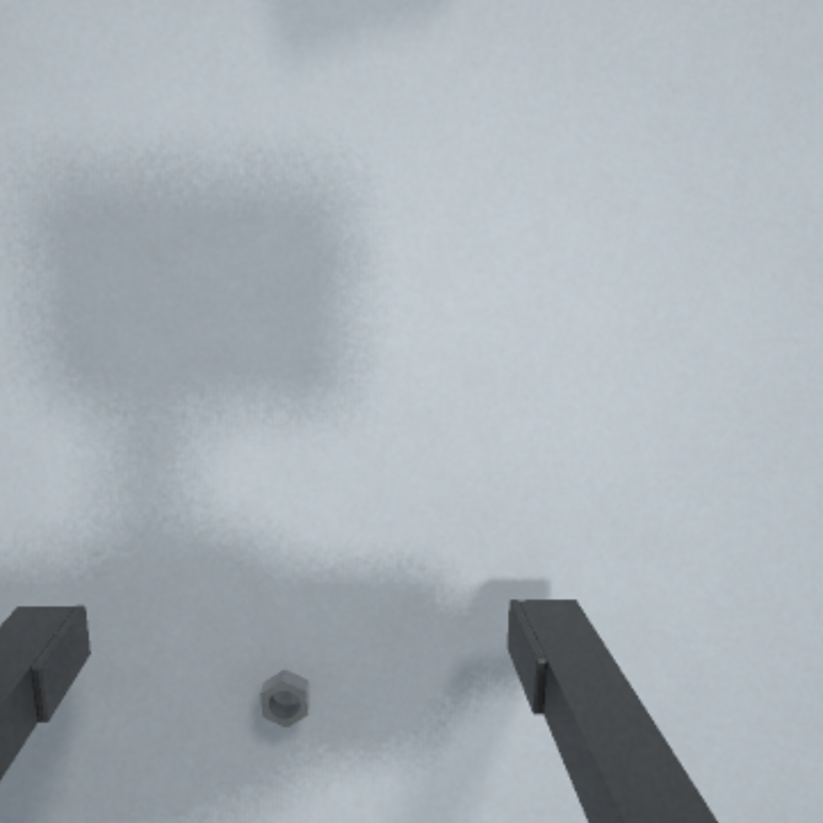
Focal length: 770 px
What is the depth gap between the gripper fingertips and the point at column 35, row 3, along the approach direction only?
19 mm
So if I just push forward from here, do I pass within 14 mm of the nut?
Nope
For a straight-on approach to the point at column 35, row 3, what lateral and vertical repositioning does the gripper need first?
Left 45 mm, up 111 mm
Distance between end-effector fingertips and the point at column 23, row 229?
91 mm
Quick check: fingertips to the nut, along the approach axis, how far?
11 mm
